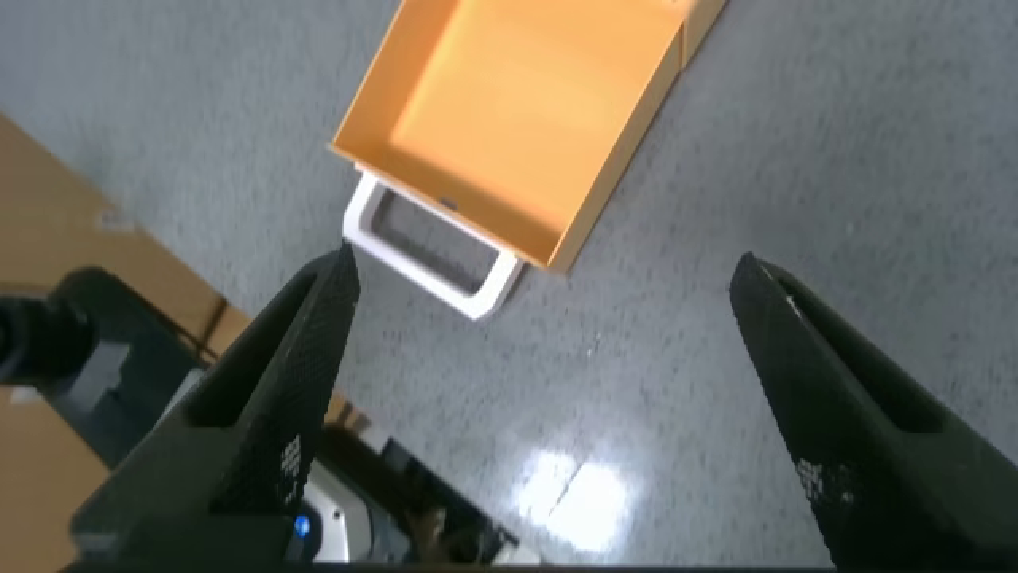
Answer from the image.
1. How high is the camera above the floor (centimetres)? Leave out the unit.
37.6
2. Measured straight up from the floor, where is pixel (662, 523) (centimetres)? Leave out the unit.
0.0
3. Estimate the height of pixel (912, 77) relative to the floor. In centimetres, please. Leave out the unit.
0.0
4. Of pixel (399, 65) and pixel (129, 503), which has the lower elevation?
pixel (399, 65)
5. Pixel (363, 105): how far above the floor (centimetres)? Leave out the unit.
4.8
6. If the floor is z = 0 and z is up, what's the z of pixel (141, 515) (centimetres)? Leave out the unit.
32.7
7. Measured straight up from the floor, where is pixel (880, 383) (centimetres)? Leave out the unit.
27.7
